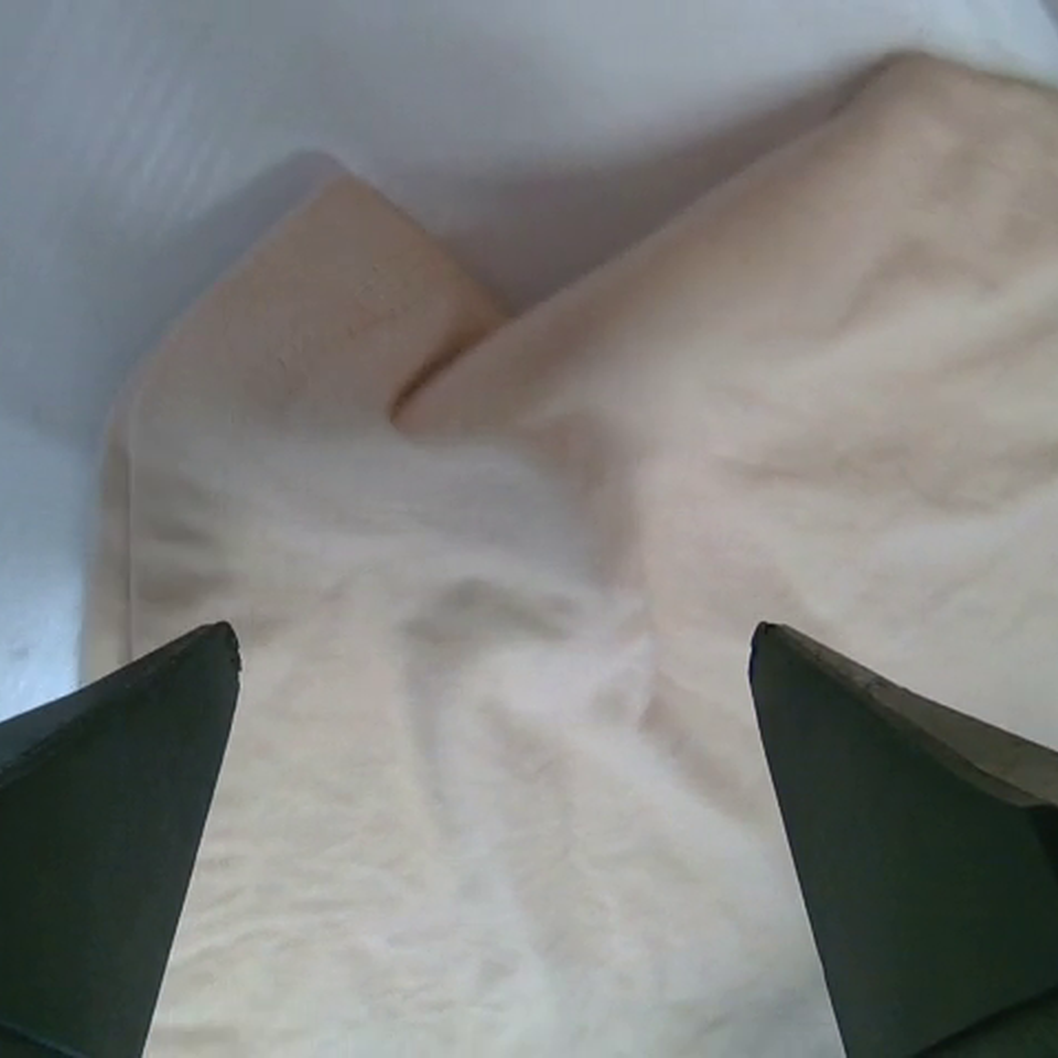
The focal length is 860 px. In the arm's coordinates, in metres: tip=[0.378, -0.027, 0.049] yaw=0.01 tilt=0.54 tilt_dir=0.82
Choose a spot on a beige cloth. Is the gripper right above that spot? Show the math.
Beige cloth: pixel (880, 406)
Spot straight below the gripper: (430, 563)
Gap right in the picture ≈ 0.107 m
Gap up in the picture ≈ 0.022 m
Picture right, in the arm's axes = (cos(yaw), sin(yaw)) = (cos(0.01), sin(0.01)) = (1.000, 0.010)
Picture up, in the arm's axes = (-sin(yaw), cos(yaw)) = (-0.010, 1.000)
Move = gap right × picture right + gap up × picture up = 0.107 × (1.000, 0.010) + 0.022 × (-0.010, 1.000) = (0.107, 0.023) m
Target = tip + move = (0.378, -0.027) + (0.107, 0.023) = (0.485, -0.004) m
Distance to move = √(0.107² + 0.023²) = 0.109 m
Lined up (within 0.02 m)? 0.109 ≥ 0.02, so no
